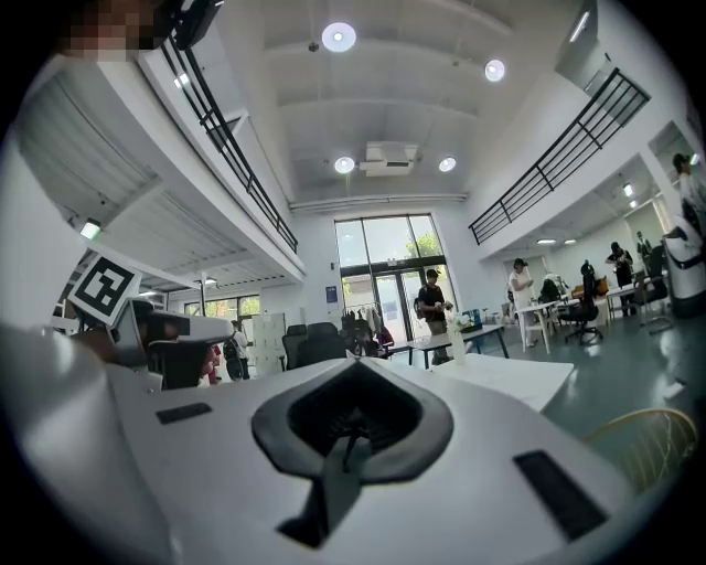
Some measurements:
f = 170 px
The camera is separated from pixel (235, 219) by 1.600 metres.
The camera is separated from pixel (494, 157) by 3.166 metres.
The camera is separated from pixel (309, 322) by 4.137 metres.
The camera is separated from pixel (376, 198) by 4.724 metres.
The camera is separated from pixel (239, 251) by 2.636 metres.
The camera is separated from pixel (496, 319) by 3.744 metres.
